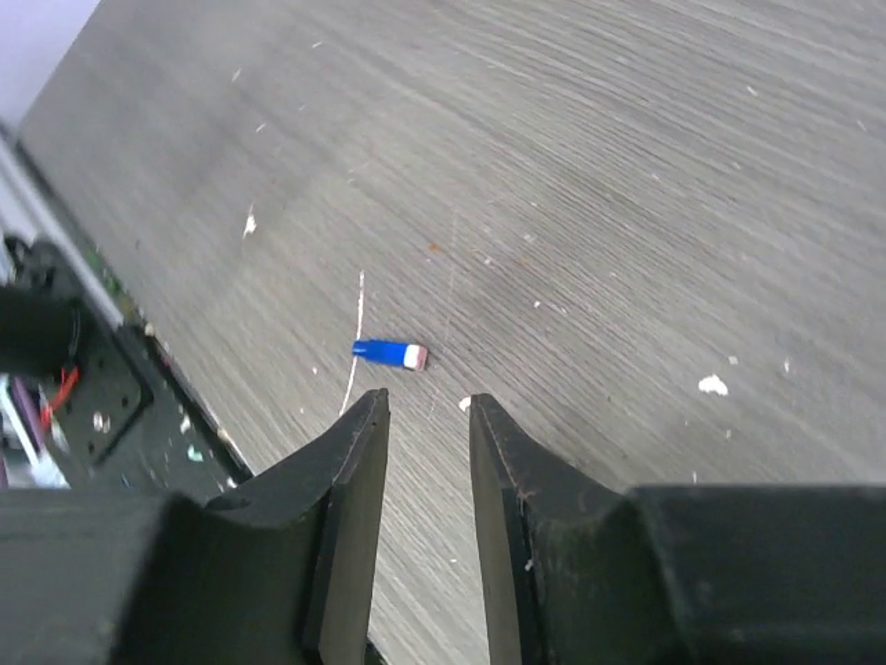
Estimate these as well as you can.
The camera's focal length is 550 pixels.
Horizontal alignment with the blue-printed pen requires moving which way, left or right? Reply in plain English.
That's left.
